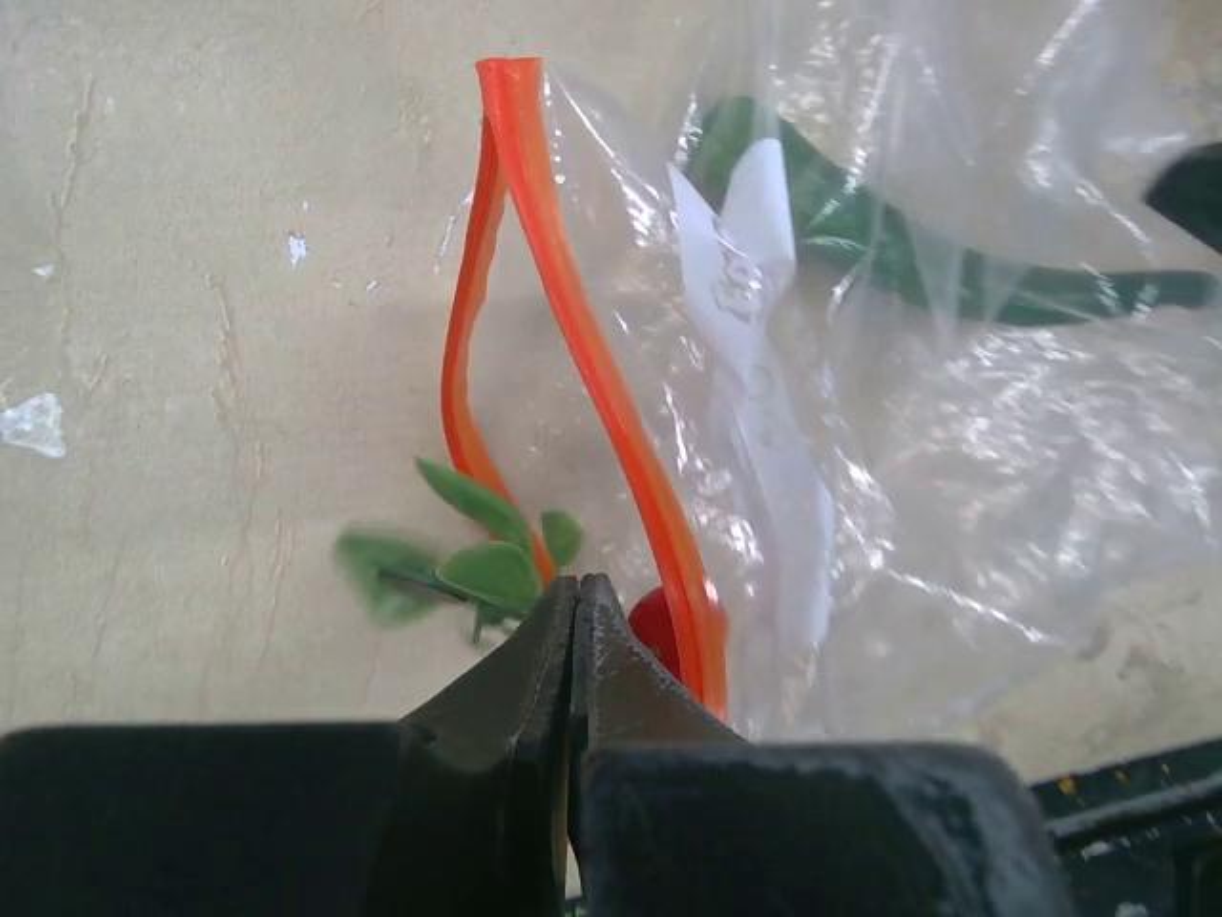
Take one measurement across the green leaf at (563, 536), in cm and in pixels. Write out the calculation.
True span: about 1.8 cm
Opposite edges: (550, 510), (574, 558)
Span in pixels = sqrt((574 - 550)^2 + (558 - 510)^2) = 54 px
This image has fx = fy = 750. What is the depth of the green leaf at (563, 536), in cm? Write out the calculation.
Depth = focal length * true span / span in pixels = 750 * 1.8 / 54 = 25.0 cm
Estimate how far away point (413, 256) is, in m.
0.22
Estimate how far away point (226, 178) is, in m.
0.21
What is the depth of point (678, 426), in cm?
25.3
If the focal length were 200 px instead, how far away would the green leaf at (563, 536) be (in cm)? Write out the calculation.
Depth = focal length * true span / span in pixels = 200 * 1.8 / 54 = 6.7 cm
